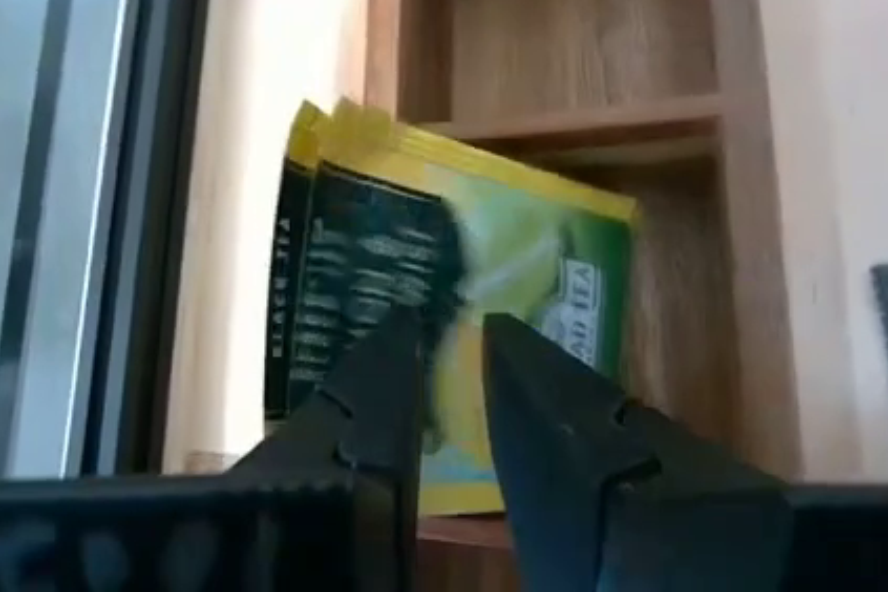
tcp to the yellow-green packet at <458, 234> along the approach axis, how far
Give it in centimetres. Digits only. 2.6
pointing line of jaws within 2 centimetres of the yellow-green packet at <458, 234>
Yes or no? yes
